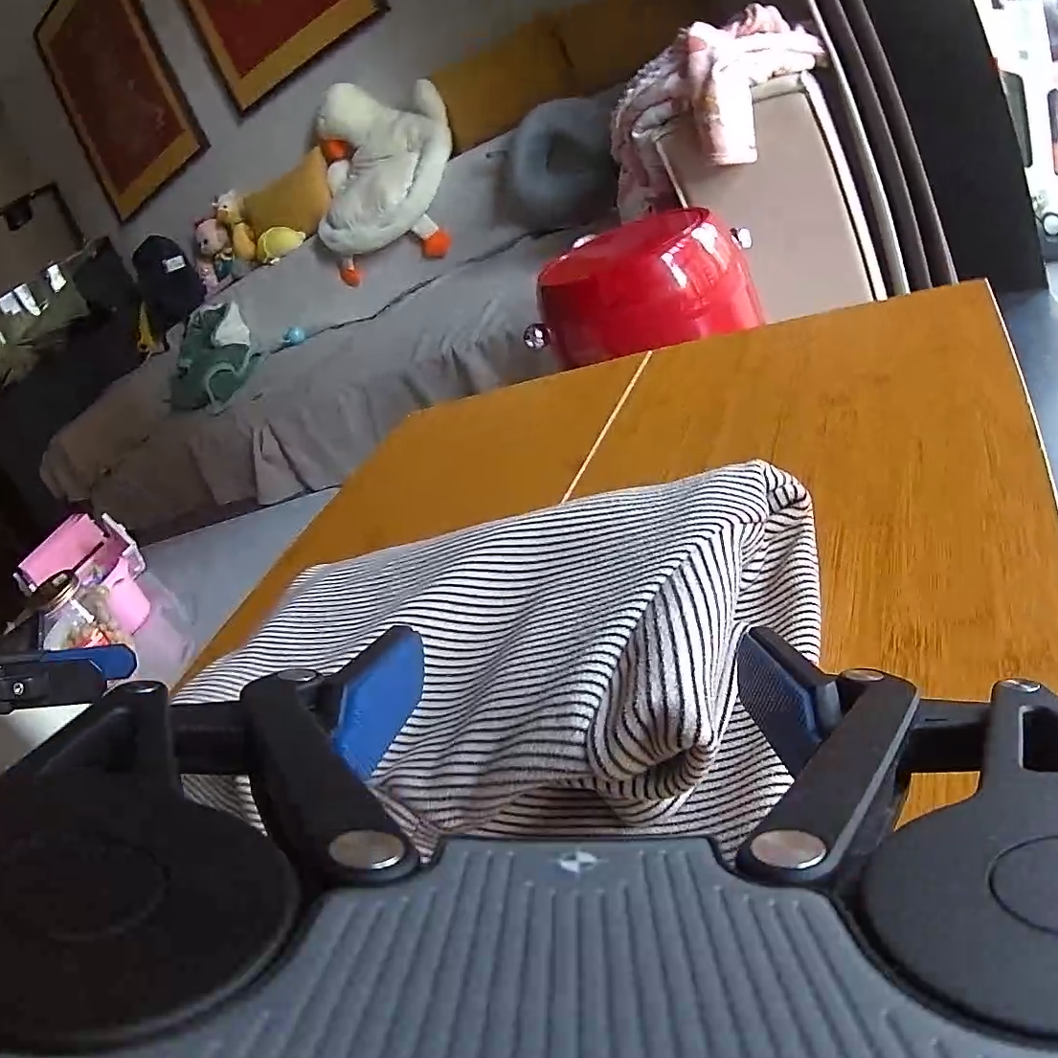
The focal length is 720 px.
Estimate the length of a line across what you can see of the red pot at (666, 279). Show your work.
True size ≈ 24.2 cm
Edges: (539, 307), (745, 260)
Apparent size = √((745 − 539)² + (307 − 260)²) = 211 px
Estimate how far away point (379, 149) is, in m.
1.810
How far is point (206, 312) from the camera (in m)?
2.167
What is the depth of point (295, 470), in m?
1.566
